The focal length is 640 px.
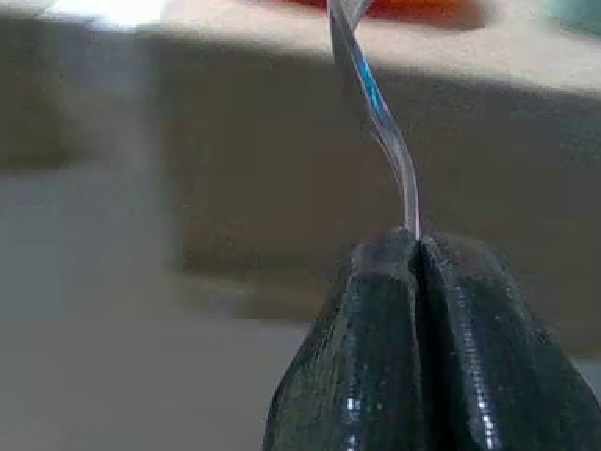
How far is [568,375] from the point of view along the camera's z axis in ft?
0.211

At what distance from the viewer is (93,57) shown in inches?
11.85

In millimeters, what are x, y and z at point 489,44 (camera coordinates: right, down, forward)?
(99, -95, 321)

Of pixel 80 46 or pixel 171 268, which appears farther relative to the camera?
pixel 171 268

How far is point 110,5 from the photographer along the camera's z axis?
0.296 m

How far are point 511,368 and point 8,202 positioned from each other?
344mm

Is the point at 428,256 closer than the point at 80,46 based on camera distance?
Yes

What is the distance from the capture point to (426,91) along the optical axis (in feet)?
0.969

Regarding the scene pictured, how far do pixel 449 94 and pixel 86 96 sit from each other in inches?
6.87

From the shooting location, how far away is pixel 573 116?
29.9cm

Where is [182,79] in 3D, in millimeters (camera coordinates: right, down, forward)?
(-56, -70, 304)

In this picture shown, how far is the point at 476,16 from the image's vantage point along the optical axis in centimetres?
36.2

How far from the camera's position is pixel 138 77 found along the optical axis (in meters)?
0.305

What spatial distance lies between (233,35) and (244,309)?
170 mm

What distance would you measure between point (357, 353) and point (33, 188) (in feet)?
1.052

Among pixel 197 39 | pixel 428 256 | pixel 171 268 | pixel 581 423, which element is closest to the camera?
pixel 581 423

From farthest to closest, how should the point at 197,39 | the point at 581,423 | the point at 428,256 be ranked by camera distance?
the point at 197,39 > the point at 428,256 > the point at 581,423

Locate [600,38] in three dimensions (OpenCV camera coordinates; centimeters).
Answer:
(17.9, -11.2, 35.7)

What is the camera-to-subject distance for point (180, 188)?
34.2cm

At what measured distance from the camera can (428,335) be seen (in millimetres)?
71

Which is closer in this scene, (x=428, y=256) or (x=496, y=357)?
(x=496, y=357)

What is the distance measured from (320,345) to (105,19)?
0.859ft

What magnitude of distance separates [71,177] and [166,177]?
0.164 feet
